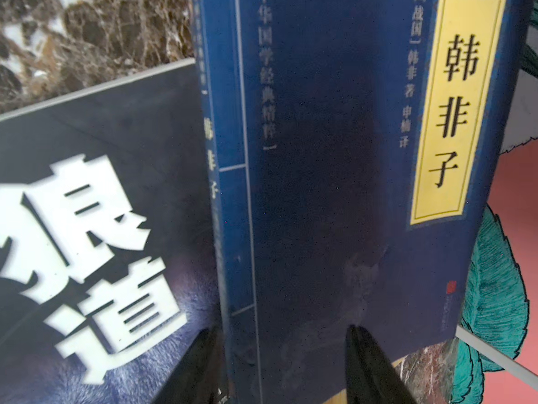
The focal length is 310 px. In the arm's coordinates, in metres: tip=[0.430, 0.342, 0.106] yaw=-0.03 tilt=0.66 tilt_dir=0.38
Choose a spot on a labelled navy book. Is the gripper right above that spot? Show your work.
Labelled navy book: pixel (33, 284)
Spot straight below the gripper: (239, 305)
Offset right in the image ≈ -0.060 m
Offset up in the image ≈ 0.006 m
Image right, in the arm's axes = (cos(yaw), sin(yaw)) = (cos(-0.03), sin(-0.03)) = (1.000, -0.030)
Image up, in the arm's axes = (-sin(yaw), cos(yaw)) = (0.030, 1.000)
Move = offset right * image right + offset up * image up = -0.060 * (1.000, -0.030) + 0.006 * (0.030, 1.000) = (-0.060, 0.008) m
Target = tip + move = (0.430, 0.342) + (-0.060, 0.008) = (0.370, 0.350) m
Length of the move = sqrt((-0.060)^2 + 0.008^2) = 0.061 m
Lined up (within 0.02 m)? 0.061 >= 0.02, so no
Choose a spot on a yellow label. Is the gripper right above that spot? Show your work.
Yellow label: pixel (469, 4)
Spot straight below the gripper: (239, 305)
Offset right in the image ≈ 0.086 m
Offset up in the image ≈ 0.103 m
Image right, in the arm's axes = (cos(yaw), sin(yaw)) = (cos(-0.03), sin(-0.03)) = (1.000, -0.030)
Image up, in the arm's axes = (-sin(yaw), cos(yaw)) = (0.030, 1.000)
Move = offset right * image right + offset up * image up = 0.086 * (1.000, -0.030) + 0.103 * (0.030, 1.000) = (0.089, 0.100) m
Target = tip + move = (0.430, 0.342) + (0.089, 0.100) = (0.519, 0.442) m
Length of the move = sqrt(0.089^2 + 0.100^2) = 0.134 m
Lined up (within 0.02 m)? 0.134 >= 0.02, so no
